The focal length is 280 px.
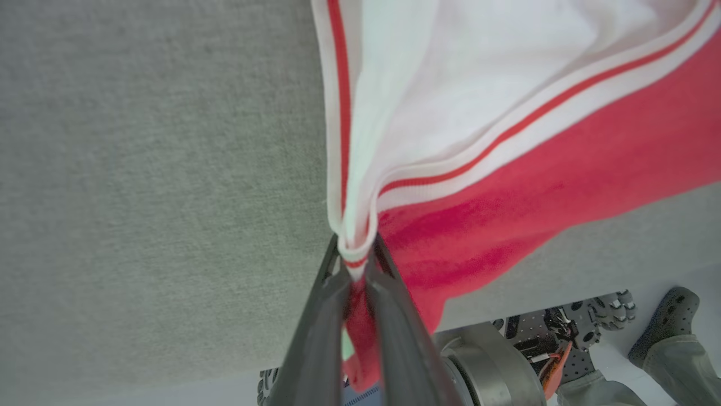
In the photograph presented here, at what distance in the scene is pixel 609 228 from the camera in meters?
0.163

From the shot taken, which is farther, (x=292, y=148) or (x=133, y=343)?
(x=133, y=343)

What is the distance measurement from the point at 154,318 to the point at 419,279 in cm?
13.9

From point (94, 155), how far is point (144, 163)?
0.018 meters

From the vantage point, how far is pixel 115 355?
0.151m

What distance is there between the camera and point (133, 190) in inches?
4.21

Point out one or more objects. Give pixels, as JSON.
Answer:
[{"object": "dark shoe", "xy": [664, 321]}]

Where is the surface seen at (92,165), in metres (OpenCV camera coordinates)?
(-0.101, -0.010, 0.100)

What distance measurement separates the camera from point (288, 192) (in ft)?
0.372

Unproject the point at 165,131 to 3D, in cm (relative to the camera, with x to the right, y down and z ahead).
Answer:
(-7.0, -2.2, 9.8)

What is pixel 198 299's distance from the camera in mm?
137

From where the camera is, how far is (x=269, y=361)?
166 mm

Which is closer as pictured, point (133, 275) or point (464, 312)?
point (133, 275)

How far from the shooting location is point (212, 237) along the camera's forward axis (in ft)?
0.395

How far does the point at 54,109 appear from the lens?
0.091 metres

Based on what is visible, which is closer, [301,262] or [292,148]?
[292,148]

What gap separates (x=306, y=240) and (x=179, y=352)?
4.29 inches
